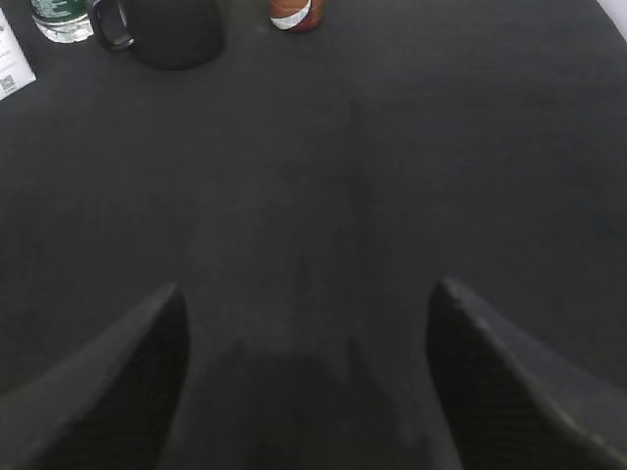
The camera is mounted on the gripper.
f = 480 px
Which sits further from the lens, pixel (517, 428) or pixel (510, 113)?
Pixel (510, 113), I'd say.
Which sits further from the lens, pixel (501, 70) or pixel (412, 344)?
Pixel (501, 70), I'd say.
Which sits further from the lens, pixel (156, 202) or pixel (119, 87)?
Pixel (119, 87), I'd say.
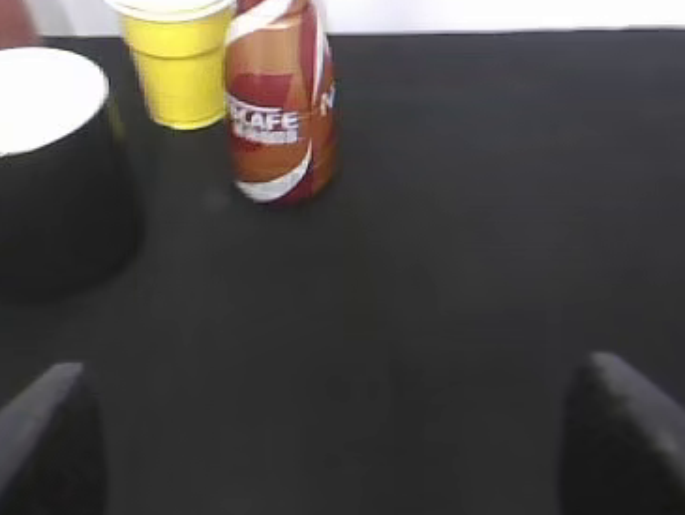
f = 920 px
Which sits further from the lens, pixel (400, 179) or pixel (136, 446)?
Pixel (400, 179), I'd say.
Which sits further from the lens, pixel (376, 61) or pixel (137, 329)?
Pixel (376, 61), I'd say.
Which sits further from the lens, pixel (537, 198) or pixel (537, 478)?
Pixel (537, 198), I'd say.
